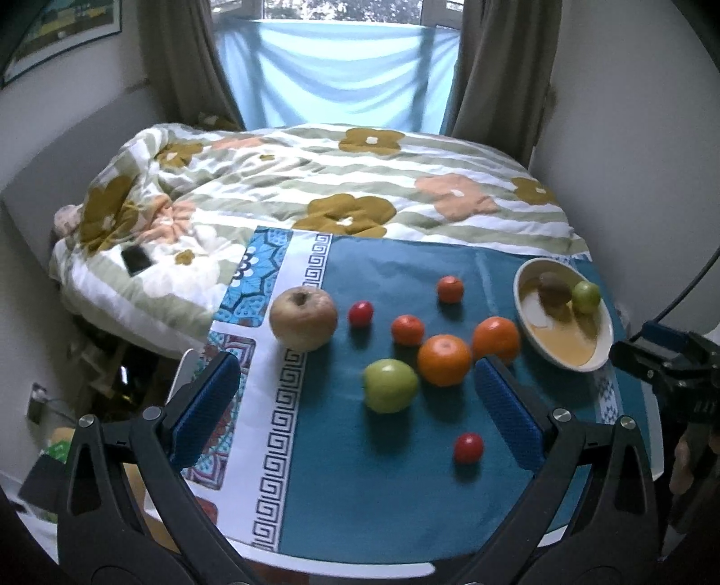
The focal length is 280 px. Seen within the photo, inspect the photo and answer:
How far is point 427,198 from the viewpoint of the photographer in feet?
2.74

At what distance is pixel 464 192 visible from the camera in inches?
34.59

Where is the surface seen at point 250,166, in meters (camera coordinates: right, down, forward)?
(-0.396, -0.401, 0.916)

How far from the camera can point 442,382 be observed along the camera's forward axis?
0.840 feet

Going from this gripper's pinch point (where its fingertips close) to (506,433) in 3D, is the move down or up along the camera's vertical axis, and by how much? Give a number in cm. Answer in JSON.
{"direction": "down", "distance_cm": 2.0}

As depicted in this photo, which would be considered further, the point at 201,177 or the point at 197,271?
the point at 201,177

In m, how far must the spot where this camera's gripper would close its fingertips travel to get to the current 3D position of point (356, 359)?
0.18

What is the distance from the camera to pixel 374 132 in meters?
1.13

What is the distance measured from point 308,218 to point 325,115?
981mm

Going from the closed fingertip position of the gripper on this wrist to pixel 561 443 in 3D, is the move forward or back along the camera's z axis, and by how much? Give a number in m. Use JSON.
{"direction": "back", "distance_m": 0.082}

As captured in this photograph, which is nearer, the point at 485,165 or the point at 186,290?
the point at 186,290

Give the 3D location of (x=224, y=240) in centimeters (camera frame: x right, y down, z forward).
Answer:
(-36.4, -9.4, 69.1)

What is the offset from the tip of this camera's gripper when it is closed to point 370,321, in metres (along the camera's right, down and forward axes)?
(0.015, 0.019, 0.187)

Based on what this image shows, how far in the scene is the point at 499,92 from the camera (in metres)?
1.05

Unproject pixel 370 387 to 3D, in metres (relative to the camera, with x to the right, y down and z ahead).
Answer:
(0.012, 0.102, 0.237)

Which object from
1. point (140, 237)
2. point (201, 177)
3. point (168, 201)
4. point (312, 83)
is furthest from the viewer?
point (312, 83)

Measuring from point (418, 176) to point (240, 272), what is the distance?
2.483ft

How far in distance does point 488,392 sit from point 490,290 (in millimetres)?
316

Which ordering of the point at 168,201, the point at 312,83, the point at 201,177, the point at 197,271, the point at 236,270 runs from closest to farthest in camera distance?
the point at 236,270, the point at 197,271, the point at 168,201, the point at 201,177, the point at 312,83

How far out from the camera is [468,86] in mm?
1077

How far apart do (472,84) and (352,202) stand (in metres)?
0.99

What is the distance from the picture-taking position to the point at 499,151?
120.7cm

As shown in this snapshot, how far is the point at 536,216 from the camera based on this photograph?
2.662 feet

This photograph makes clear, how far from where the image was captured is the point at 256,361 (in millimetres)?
288

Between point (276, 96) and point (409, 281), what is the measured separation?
147.8cm

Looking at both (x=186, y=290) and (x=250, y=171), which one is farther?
(x=250, y=171)

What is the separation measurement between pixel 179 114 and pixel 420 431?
187.5 centimetres
